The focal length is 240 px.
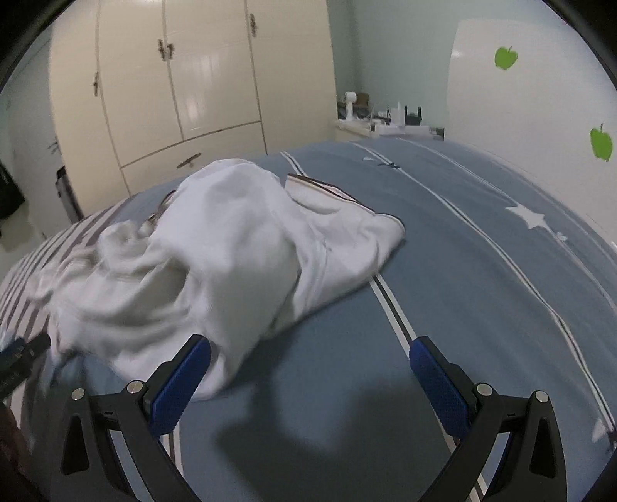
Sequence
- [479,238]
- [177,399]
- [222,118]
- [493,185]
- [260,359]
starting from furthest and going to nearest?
[222,118], [493,185], [479,238], [260,359], [177,399]

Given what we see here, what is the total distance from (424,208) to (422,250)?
9.5cm

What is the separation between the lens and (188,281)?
128 mm

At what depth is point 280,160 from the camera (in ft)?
1.575

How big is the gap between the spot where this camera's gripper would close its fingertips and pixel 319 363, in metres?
0.034

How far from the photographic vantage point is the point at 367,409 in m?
0.123

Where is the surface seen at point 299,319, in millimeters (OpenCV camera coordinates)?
(-8, 38, 176)

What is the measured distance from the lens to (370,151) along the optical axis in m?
0.489

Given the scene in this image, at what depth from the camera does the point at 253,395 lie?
0.441 ft

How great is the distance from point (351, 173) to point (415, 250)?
0.736 feet

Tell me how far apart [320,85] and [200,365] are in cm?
128.1

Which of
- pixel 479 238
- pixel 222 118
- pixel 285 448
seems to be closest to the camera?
pixel 285 448

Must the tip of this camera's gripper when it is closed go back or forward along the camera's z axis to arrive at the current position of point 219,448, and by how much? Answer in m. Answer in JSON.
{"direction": "back", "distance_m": 0.023}

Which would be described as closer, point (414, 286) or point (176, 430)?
point (176, 430)

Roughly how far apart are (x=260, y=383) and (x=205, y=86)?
1225 mm

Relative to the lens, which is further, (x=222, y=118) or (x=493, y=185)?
(x=222, y=118)

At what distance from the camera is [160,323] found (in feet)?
0.411

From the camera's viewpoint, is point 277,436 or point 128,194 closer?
point 277,436

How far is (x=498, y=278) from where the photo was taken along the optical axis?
186mm

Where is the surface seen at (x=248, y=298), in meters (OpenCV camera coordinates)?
(-0.037, 0.018, 0.139)

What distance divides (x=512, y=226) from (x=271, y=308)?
0.345 m

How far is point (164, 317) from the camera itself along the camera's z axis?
0.413 feet

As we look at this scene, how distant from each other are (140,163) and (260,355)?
1.279m

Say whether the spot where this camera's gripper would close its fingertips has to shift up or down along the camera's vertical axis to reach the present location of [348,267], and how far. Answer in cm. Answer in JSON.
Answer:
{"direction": "up", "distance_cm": 3.7}

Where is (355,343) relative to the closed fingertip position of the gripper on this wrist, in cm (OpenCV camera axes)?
(3.0, 1.6, 2.9)

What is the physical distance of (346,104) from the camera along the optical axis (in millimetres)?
941

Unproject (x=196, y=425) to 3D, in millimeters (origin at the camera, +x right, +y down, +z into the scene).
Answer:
(-74, 102, 117)
